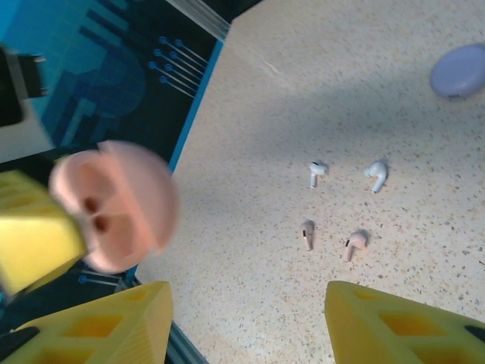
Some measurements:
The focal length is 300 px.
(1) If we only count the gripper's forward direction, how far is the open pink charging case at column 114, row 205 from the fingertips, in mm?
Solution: 30 mm
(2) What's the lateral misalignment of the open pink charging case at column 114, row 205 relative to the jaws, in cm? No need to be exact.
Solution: left by 5 cm
